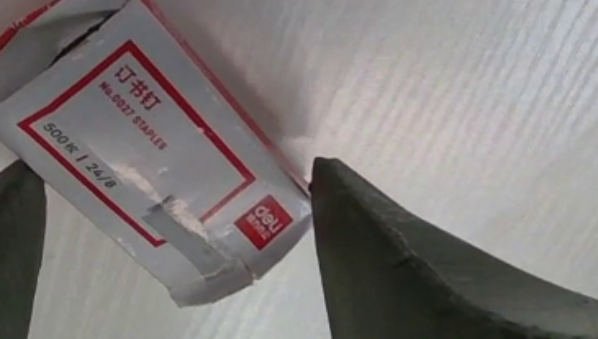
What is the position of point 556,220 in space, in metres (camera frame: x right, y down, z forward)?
(0.065, 0.012, 0.198)

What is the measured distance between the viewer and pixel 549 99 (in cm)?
16.9

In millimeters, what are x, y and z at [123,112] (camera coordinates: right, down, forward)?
(-31, -10, 124)

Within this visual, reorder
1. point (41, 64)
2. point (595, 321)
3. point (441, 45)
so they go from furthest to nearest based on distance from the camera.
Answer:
point (441, 45)
point (41, 64)
point (595, 321)

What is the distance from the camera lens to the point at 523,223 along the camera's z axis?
0.642 ft

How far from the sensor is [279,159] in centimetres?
14.8

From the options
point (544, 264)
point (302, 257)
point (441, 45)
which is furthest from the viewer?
point (544, 264)

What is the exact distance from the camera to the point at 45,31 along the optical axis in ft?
0.387

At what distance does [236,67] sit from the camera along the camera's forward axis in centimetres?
14.5

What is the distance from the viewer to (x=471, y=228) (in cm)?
19.3

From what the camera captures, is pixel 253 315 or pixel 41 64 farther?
pixel 253 315

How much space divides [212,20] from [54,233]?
0.218 ft

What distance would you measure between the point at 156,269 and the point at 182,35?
0.155 feet

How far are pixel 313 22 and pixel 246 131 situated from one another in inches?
1.06

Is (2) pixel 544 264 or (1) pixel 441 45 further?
(2) pixel 544 264

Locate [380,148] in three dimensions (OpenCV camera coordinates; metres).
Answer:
(0.018, -0.005, 0.168)

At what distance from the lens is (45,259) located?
16.9 cm

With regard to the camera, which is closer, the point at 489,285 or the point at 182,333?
the point at 489,285

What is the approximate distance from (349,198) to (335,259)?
15 mm

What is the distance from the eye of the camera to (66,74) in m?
0.117

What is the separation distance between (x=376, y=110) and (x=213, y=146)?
1.71 inches

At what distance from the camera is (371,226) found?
10.6cm

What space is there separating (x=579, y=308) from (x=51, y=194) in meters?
0.115
